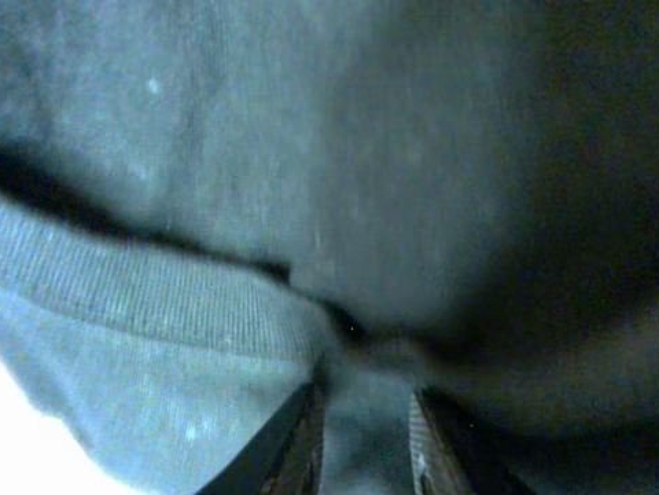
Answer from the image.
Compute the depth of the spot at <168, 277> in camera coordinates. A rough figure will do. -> about 0.10 meters
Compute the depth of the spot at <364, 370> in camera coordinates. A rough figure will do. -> about 0.09 meters
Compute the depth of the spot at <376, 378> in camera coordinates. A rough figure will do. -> about 0.09 meters
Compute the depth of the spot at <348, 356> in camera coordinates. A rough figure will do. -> about 0.09 meters
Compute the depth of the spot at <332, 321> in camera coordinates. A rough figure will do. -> about 0.09 meters
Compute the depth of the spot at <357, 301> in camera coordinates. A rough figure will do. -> about 0.09 meters
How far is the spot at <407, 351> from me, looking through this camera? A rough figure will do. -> about 0.09 meters
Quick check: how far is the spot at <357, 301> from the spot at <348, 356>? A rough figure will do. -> about 0.01 meters
